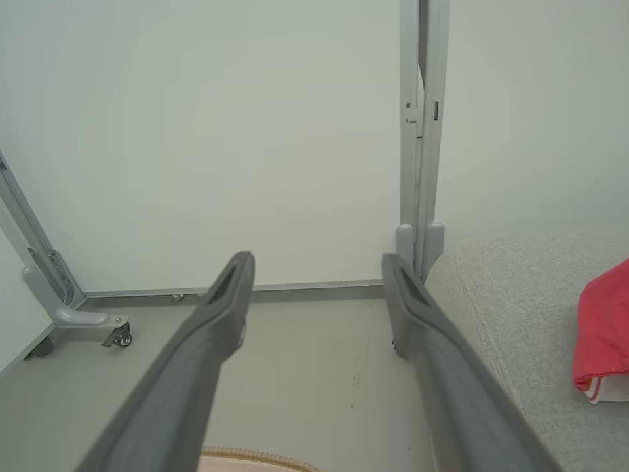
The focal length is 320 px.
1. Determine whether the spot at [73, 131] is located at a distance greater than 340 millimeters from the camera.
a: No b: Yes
b
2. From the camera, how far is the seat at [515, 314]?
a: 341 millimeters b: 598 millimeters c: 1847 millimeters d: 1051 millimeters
a
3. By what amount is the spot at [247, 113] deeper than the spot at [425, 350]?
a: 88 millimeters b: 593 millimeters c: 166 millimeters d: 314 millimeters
b
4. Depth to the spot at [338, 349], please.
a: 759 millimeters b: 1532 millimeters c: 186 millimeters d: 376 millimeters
a
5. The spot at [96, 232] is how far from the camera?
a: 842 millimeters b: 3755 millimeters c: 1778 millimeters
a
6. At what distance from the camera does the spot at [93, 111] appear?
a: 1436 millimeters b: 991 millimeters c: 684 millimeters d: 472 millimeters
c
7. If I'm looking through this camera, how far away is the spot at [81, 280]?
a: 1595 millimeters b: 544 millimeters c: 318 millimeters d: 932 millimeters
d
